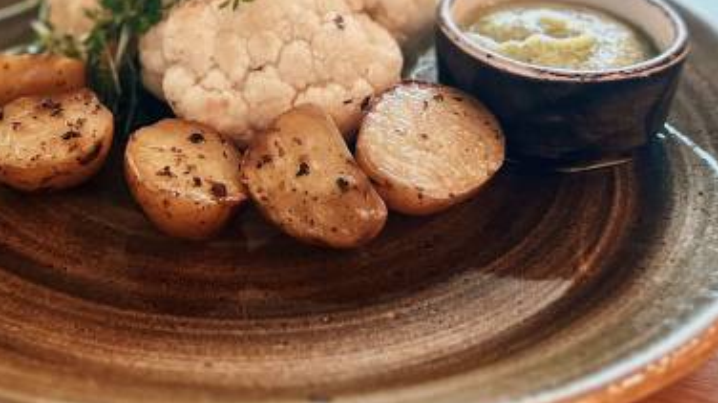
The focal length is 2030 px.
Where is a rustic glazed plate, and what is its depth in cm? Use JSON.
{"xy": [191, 321], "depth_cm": 45.7}
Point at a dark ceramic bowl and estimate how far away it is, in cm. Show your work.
Location: (564, 94)
Endpoints: (436, 27), (671, 100)
Apparent span = √((671 − 436)² + (100 − 27)²) = 246 px
Physical span ≈ 6.1 cm
Distance from the camera = focal length × physical span / apparent span = 2030 × 6.1 / 246 = 50.3 cm
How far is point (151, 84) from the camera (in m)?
0.536
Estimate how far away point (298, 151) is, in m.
0.492
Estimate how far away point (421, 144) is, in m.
0.500
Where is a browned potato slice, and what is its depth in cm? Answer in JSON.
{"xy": [2, 77], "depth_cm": 52.7}
